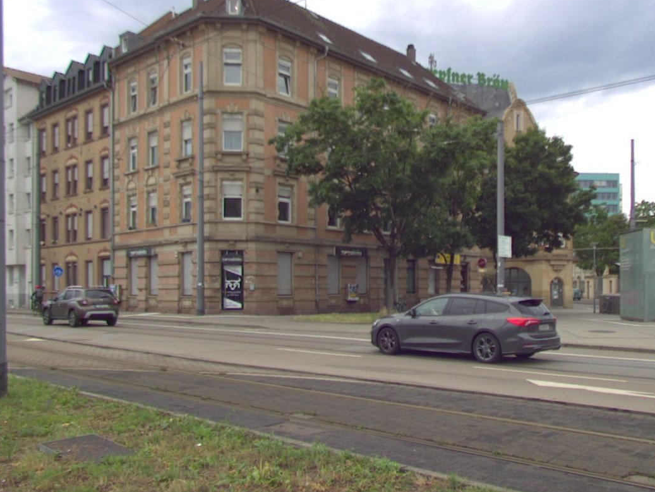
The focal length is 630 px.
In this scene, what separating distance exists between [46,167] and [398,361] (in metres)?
42.6

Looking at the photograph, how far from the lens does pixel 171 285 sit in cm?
3613

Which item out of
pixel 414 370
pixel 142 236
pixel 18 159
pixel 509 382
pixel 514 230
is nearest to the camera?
pixel 509 382

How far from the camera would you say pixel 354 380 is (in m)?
10.1

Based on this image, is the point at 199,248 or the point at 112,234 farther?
the point at 112,234

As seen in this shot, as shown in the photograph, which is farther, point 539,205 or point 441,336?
point 539,205

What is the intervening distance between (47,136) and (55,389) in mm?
44654

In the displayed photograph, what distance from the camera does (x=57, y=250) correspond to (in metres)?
47.2

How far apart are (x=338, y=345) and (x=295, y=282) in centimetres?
1823

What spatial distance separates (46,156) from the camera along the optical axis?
4907cm

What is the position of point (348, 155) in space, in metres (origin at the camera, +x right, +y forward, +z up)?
(0.93, 26.72, 3.66)

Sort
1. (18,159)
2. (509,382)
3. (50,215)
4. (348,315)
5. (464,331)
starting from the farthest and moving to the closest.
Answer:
(18,159), (50,215), (348,315), (464,331), (509,382)

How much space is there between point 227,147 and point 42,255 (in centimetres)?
2206

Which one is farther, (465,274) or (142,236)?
(465,274)

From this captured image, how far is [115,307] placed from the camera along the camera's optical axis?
26256 mm

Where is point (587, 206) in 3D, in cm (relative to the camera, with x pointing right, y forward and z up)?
(1769, 4184, 263)

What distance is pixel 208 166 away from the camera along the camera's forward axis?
3426cm

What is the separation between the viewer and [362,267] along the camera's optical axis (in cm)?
4058

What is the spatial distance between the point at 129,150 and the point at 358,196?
60.1 feet

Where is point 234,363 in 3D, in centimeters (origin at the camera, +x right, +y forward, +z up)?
(-190, 1313, -238)

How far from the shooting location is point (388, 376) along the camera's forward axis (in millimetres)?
10766

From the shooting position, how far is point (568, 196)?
36702 mm

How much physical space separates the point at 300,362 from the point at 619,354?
8.14m
